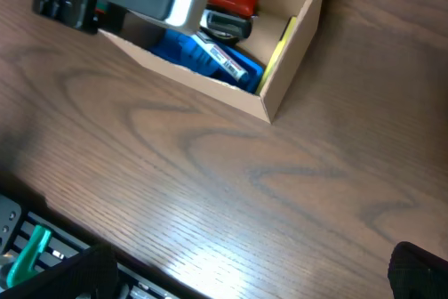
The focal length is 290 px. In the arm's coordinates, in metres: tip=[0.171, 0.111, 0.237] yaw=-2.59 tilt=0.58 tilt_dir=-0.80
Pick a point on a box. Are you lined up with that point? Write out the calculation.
Box: at (260, 106)
Going straight down, the gripper lands at: (281, 217)
Offset right in the picture: about -0.016 m
Offset up in the picture: about 0.111 m
Picture right, in the arm's axes = (cos(yaw), sin(yaw)) = (cos(-2.59), sin(-2.59)) = (-0.852, -0.524)
Picture up, in the arm's axes = (-sin(yaw), cos(yaw)) = (0.524, -0.852)
Move = offset right * picture right + offset up * picture up = -0.016 * (-0.852, -0.524) + 0.111 * (0.524, -0.852) = (0.072, -0.086) m
Goal = tip + move = (0.171, 0.111) + (0.072, -0.086) = (0.243, 0.025) m
Distance to move = sqrt(0.072^2 + (-0.086)^2) = 0.112 m
Lined up (within 0.02 m)? 0.112 >= 0.02, so no
